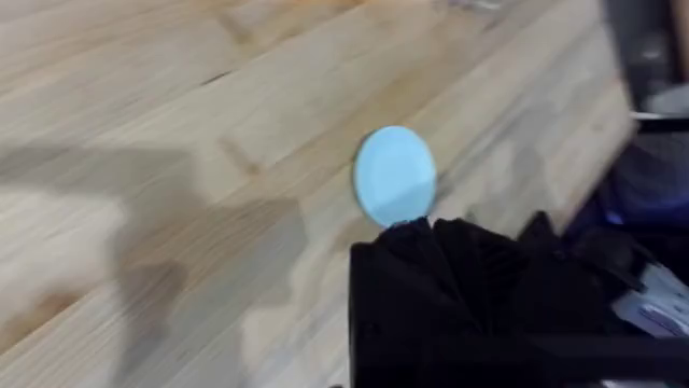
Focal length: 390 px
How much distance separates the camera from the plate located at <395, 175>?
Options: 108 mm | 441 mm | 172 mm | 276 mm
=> 441 mm
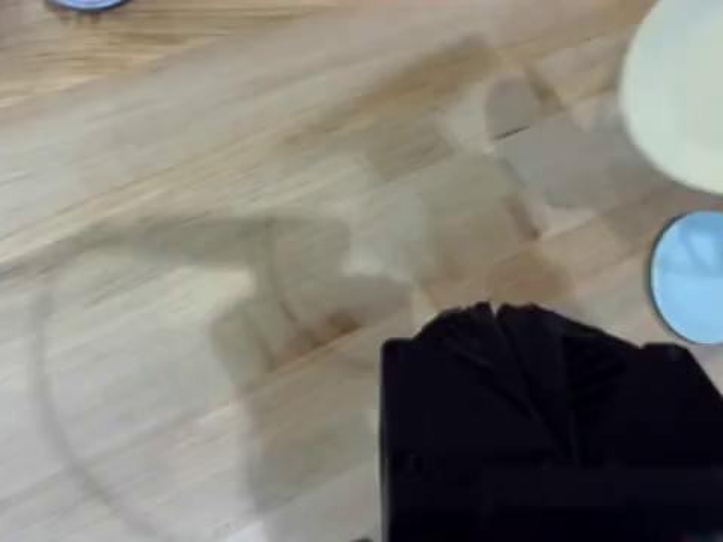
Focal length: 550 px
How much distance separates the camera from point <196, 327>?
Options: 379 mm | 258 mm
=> 379 mm
